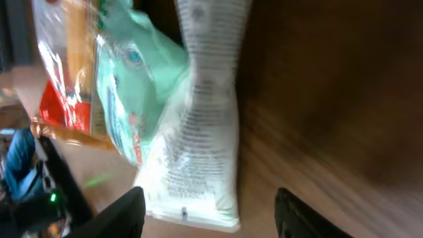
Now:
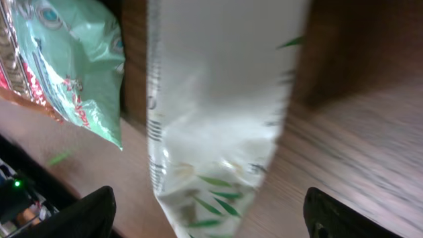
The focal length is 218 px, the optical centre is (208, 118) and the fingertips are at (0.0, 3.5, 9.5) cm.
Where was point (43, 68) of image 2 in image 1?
[113, 101]
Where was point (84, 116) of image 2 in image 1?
[139, 154]
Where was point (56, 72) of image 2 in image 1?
[124, 107]
